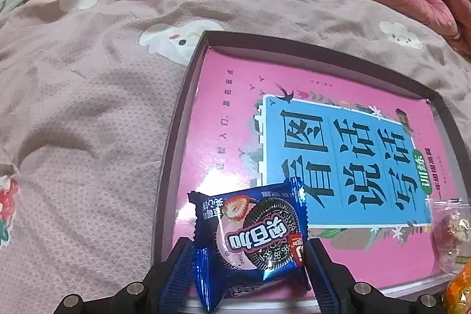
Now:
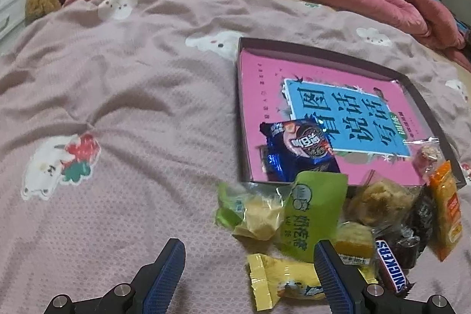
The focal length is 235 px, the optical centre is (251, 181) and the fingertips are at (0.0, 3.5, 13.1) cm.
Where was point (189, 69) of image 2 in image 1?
[123, 86]
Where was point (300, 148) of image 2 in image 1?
[243, 253]
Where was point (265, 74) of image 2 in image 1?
[234, 88]
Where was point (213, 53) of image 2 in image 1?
[164, 56]
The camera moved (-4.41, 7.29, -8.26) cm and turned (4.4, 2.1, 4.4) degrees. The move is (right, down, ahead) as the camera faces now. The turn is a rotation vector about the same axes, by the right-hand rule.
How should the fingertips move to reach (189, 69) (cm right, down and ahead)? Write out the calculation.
Match in image 1: (123, 86)
Lens distortion: too large to triangulate
Estimated depth ≈ 24.3 cm
Right of the camera ≈ -7.2 cm
Down from the camera ≈ -13.0 cm
From the fingertips = (right, down, depth) − fingertips = (-7.2, -13.0, 24.3) − (0.0, 3.5, 13.1) = (-7.2, -16.5, 11.2) cm
If I closed now, would that point be between the fingertips? no
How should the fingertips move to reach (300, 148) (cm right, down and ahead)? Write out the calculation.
Match in image 1: (243, 253)
Lens distortion: small
Without the rotation = (243, 253) rotated by (-4.4, -2.1, -4.4) degrees = (240, 274)
Shift in y = 274 − 148 = 126 px
Pixels from centre = 274 − 181 = 93 px
Depth = (focal length × move down − pixels from centre × move ahead) ÷ shift = (235 × 7.29 − 93 × (-8.26)) ÷ 126 = (1713.15 − (-768.18)) ÷ 126 = 2481.33 ÷ 126 = 19.7 cm
Right of the camera = (x − centre x) × depth ÷ focal length = (300 − 251) × 19.7 ÷ 235 = 4.1 cm
Down from the camera = (y − centre y) × depth ÷ focal length = (148 − 181) × 19.7 ÷ 235 = -2.8 cm
From the fingertips = (right, down, depth) − fingertips = (4.1, -2.8, 19.7) − (0.0, 3.5, 13.1) = (4.1, -6.3, 6.6) cm
If I closed now, would that point be between the fingertips? no
